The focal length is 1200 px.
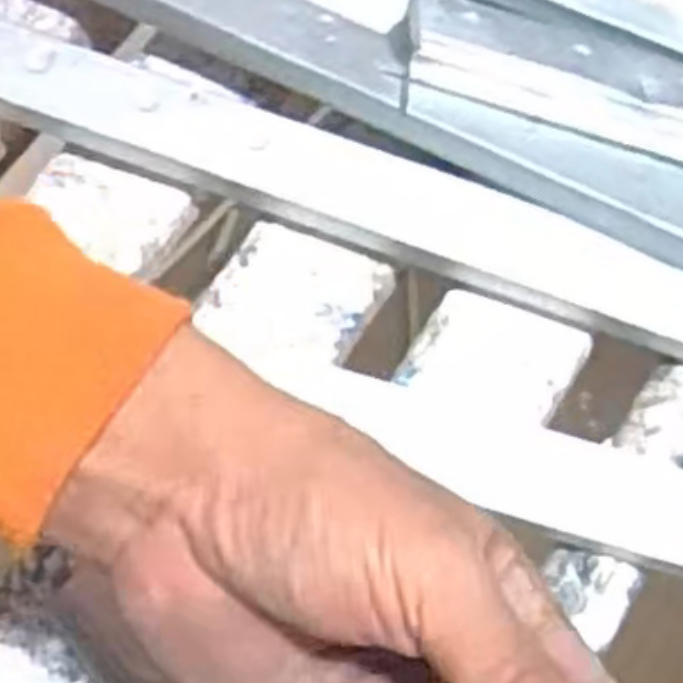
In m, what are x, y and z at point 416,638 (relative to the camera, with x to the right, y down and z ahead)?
(0.016, 0.063, 0.256)

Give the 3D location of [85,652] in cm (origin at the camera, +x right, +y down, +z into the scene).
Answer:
(-10.3, 12.6, 49.3)

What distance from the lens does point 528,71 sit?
52.0cm

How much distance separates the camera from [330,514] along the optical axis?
0.259 m

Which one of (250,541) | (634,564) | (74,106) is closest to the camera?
(250,541)

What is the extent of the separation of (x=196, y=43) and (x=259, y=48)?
0.033 m

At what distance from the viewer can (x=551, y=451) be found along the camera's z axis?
1.661 ft

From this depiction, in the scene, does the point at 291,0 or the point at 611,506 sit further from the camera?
the point at 291,0

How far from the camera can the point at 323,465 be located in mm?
268

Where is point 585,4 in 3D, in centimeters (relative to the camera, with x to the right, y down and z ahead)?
(10.9, -15.1, 53.4)

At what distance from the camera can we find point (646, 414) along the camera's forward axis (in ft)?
1.723

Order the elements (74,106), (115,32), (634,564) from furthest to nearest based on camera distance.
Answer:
(115,32) > (74,106) > (634,564)

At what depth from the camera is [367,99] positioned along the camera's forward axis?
0.525 m

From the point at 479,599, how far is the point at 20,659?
29.4 cm

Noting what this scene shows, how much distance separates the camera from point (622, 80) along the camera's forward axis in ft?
1.701

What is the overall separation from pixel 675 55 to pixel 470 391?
17.4 cm

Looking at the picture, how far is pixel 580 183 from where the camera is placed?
1.714 ft

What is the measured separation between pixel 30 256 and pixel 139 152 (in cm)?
26.9

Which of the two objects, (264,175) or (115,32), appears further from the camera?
(115,32)

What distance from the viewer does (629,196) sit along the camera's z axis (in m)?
0.520

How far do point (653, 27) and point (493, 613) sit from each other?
0.356 m

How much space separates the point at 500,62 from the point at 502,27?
16mm

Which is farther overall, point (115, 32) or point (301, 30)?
point (115, 32)
